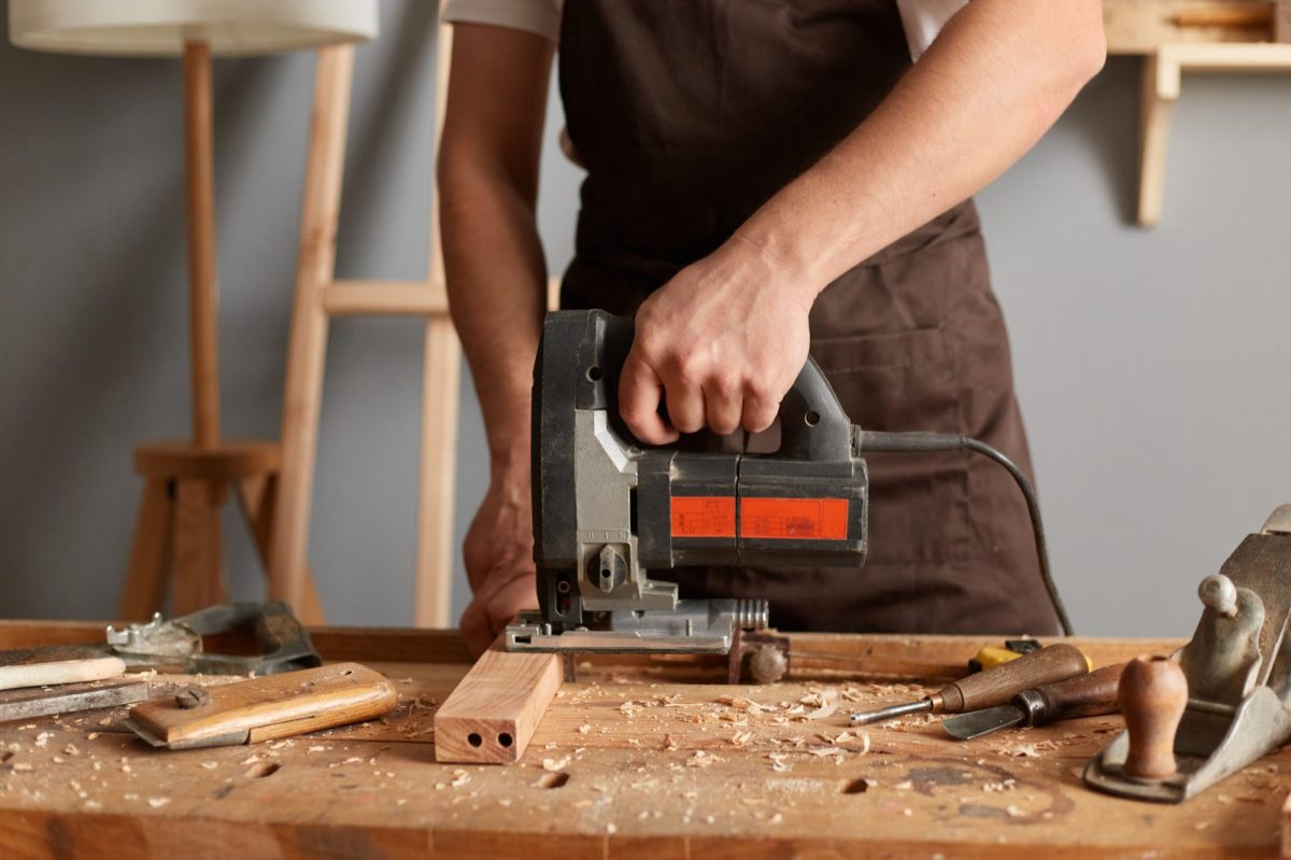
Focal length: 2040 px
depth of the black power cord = 1.31 metres
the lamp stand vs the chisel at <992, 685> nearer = the chisel
